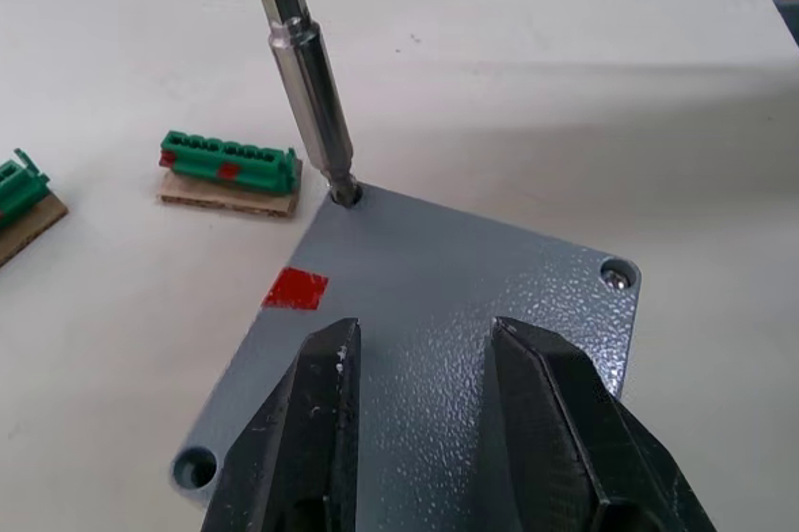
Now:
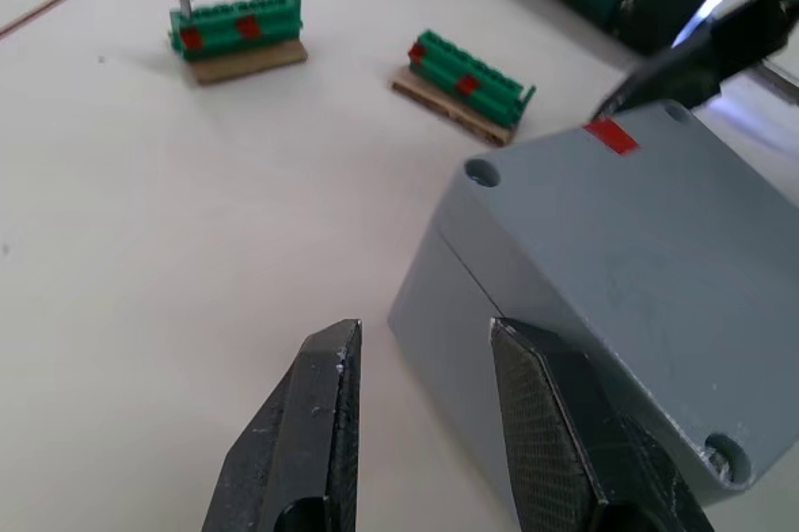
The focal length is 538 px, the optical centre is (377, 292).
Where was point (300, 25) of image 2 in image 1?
[44, 179]
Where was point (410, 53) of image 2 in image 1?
[162, 163]
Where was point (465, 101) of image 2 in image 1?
[235, 186]
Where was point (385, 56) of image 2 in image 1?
[145, 169]
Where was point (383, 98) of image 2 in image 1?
[157, 215]
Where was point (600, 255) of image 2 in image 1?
hidden
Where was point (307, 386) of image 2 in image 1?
on the gripper
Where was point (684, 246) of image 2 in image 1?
[396, 349]
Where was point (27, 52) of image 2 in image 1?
out of view
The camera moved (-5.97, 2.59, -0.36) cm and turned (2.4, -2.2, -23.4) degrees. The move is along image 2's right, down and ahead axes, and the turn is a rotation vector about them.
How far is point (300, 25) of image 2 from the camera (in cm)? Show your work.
In image 1: (44, 179)
Lens distortion: small
Without the rotation = (44, 179) rotated by (-2.4, 2.2, 23.4) degrees = (140, 89)
Parallax in x = 140 - 300 = -160 px
Pixels from centre = 140 - 377 = -237 px
Depth = (focal length · move right - pixels from centre · move ahead) / parallax = (538 · (-5.97) - (-237) · (-0.36)) / (-160) = (-3211.86 - 85.32) / (-160) = -3297.18 / (-160) = 20.6 cm
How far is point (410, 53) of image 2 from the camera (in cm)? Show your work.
In image 1: (162, 163)
Lens distortion: small
Without the rotation = (162, 163) rotated by (-2.4, 2.2, 23.4) degrees = (250, 119)
Parallax in x = 250 - 410 = -160 px
Pixels from centre = 250 - 377 = -127 px
Depth = (focal length · move right - pixels from centre · move ahead) / parallax = (538 · (-5.97) - (-127) · (-0.36)) / (-160) = (-3211.86 - 45.72) / (-160) = -3257.58 / (-160) = 20.4 cm
